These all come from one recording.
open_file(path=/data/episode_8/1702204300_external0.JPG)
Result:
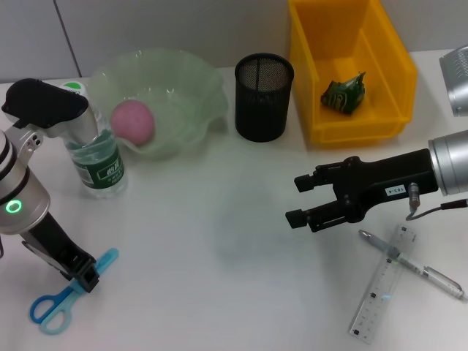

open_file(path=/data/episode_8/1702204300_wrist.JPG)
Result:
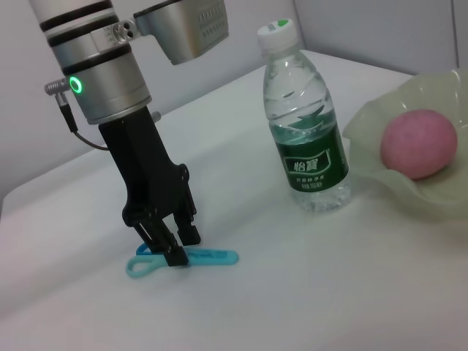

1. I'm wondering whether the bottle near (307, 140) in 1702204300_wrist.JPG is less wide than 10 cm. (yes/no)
Yes
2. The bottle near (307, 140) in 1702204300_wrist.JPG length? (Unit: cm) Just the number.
17.4
